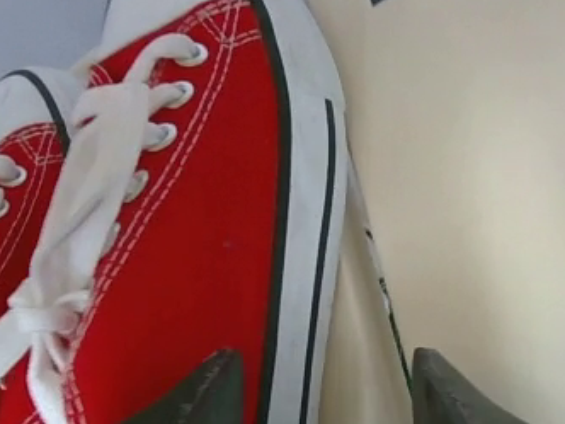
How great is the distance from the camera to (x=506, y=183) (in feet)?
0.53

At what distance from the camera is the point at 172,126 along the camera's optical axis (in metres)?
0.17

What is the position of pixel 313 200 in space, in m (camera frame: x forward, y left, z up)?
(0.167, -0.008, 0.003)

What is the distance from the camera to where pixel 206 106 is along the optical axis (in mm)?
174

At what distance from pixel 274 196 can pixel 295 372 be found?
4.1cm

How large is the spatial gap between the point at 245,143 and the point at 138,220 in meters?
0.03

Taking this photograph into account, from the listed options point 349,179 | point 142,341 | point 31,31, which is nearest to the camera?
point 142,341

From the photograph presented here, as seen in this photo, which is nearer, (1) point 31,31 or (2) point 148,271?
(2) point 148,271

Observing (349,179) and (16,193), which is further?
(16,193)

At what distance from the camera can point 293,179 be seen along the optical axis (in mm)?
162

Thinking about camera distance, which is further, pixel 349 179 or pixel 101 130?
pixel 349 179

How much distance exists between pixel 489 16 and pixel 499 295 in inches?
3.28

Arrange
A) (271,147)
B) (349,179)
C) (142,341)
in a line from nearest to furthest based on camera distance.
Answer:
(142,341), (271,147), (349,179)

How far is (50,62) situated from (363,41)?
324mm

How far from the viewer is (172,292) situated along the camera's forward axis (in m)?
0.15

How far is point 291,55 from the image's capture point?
0.605ft

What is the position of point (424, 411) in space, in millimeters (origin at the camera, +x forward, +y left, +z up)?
(127, -28, -39)

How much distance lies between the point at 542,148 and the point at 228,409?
98mm

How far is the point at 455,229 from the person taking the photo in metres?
0.17

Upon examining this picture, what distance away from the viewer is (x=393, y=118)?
7.58 inches

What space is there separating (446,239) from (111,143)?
0.09m

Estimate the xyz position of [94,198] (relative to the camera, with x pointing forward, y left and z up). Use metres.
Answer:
(0.155, 0.043, 0.003)

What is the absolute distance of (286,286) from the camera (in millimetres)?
152
